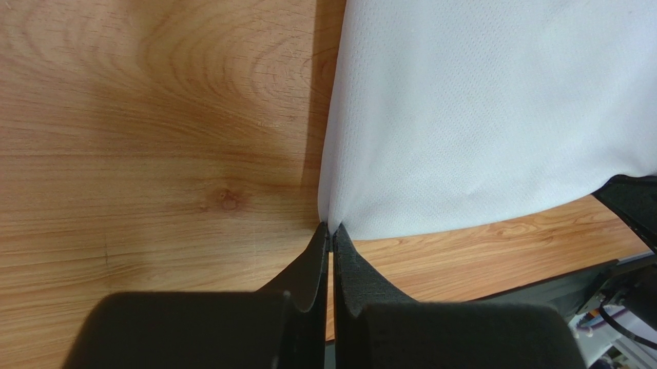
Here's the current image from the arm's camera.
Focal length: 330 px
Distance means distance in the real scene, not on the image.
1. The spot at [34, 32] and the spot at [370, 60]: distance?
0.090m.
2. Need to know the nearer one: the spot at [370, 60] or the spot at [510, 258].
The spot at [370, 60].
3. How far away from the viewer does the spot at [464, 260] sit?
0.228m.
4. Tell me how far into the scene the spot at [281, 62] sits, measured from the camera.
0.104m.
